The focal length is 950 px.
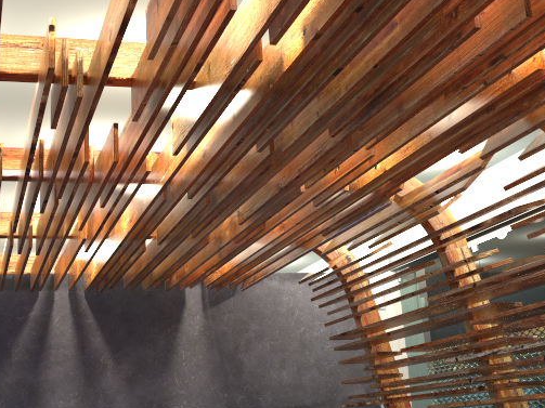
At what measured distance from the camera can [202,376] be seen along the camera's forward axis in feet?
29.3

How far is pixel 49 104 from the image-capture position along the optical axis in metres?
5.73

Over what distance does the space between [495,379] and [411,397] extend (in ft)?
3.67

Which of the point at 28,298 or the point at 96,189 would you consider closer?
the point at 96,189

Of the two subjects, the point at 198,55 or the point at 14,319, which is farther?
the point at 14,319

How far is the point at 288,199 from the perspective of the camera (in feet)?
19.0

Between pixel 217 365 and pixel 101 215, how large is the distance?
328 cm

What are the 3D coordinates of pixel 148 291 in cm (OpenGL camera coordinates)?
(-116, -82, -897)

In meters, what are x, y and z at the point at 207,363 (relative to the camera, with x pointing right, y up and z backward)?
(-0.61, -1.47, -8.98)

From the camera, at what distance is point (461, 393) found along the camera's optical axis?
20.3 ft

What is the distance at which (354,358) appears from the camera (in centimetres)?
758

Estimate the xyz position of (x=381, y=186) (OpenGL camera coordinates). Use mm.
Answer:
(661, 109, -5801)

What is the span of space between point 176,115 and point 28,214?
1.56 metres

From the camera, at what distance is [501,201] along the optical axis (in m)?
5.23

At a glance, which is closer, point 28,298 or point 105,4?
point 105,4

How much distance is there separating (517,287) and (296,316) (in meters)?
4.06

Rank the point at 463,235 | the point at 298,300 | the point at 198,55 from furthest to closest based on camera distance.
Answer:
the point at 298,300 > the point at 463,235 > the point at 198,55

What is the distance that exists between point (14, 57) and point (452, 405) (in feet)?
12.4

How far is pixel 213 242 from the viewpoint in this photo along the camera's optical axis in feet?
23.7

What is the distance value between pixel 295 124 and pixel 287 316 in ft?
16.2

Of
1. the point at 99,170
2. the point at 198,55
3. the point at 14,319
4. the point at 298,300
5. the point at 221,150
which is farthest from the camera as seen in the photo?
the point at 298,300

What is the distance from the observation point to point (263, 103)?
417 cm

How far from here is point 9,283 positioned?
8.60 metres
